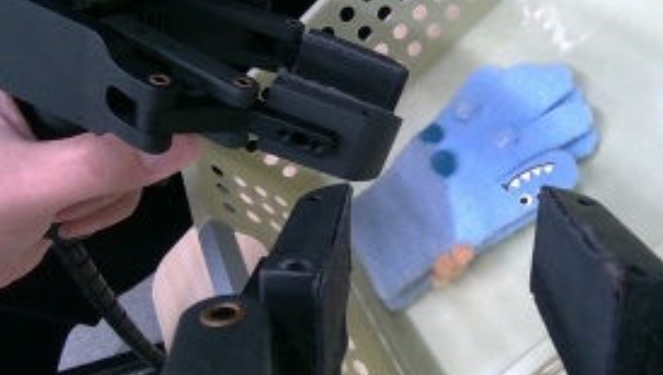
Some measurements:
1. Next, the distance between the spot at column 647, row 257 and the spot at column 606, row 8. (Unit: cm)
Roughly 23.7 cm.
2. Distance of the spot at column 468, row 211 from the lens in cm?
Roughly 23.5 cm.
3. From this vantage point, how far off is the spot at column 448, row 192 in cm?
Roughly 24.5 cm.
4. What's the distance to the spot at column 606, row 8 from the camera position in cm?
Roughly 25.9 cm.
